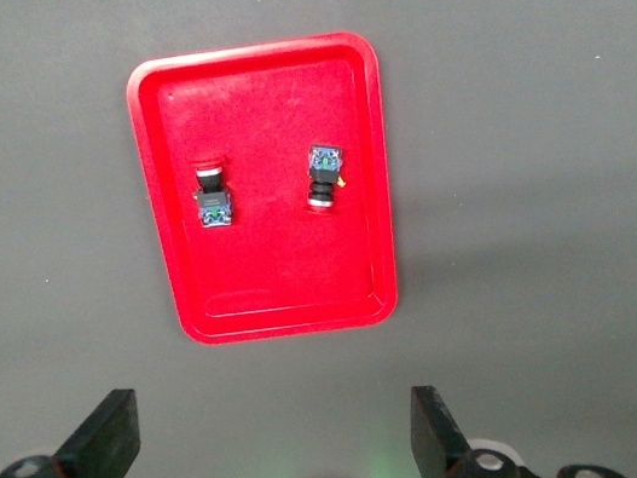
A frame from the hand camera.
Measured at the fingertips, my distance to the red tray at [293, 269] is 41 cm.
